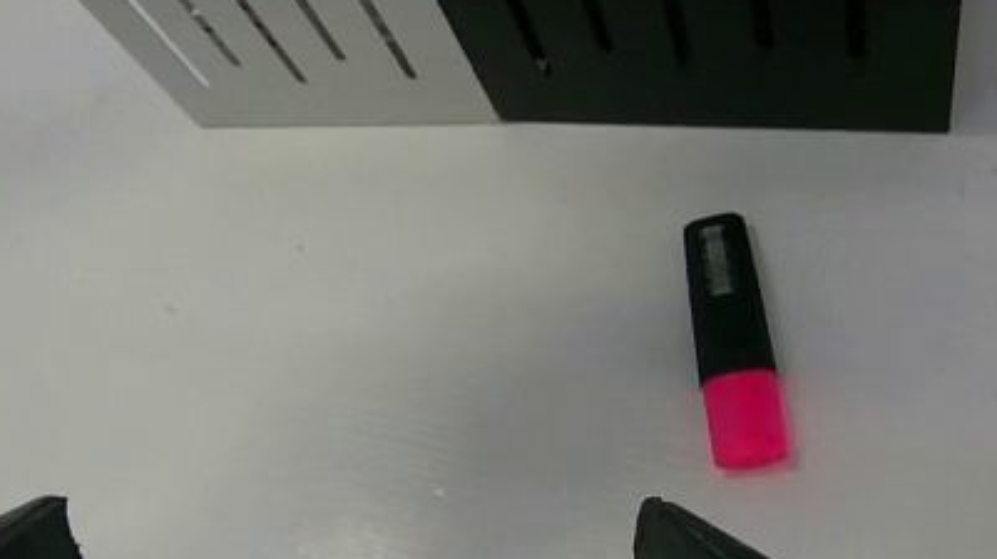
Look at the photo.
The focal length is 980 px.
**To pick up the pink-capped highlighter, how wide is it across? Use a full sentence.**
Side to side, the width of the pink-capped highlighter is about 25 mm.

